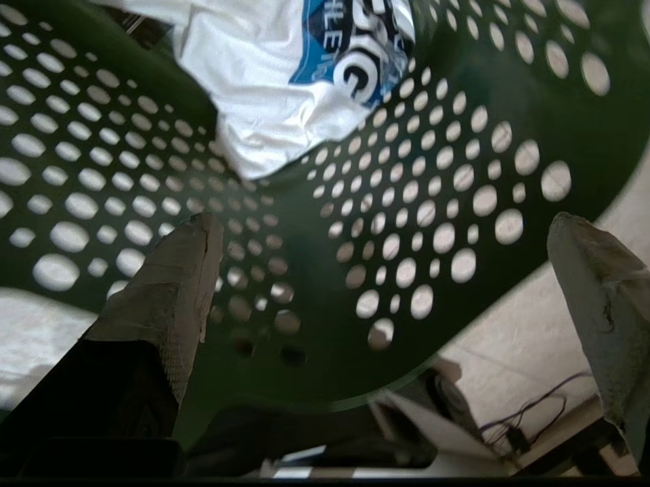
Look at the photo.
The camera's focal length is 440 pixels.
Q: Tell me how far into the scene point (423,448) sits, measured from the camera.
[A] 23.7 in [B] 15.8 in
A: [A]
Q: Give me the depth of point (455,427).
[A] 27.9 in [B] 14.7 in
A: [A]
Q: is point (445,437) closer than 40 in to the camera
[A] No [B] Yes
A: [B]
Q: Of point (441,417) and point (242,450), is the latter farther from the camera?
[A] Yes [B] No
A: [B]
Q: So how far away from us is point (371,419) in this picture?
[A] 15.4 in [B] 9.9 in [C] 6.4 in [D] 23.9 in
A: [D]
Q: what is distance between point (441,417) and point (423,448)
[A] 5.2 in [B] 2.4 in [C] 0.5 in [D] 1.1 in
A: [A]
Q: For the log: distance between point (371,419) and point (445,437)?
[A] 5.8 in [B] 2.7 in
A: [A]
